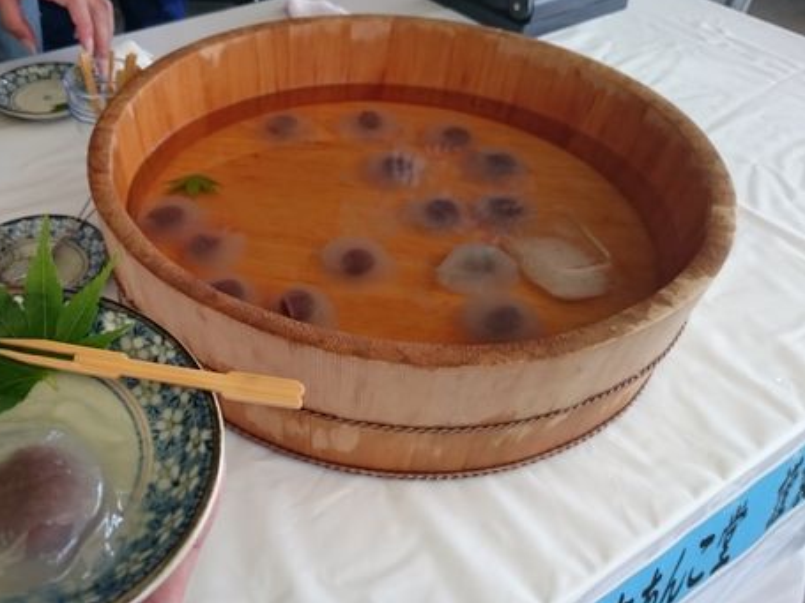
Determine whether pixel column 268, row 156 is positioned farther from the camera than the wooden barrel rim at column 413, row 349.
yes
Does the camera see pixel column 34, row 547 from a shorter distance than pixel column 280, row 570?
yes
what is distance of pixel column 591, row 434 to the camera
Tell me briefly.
Looks like 926 mm.
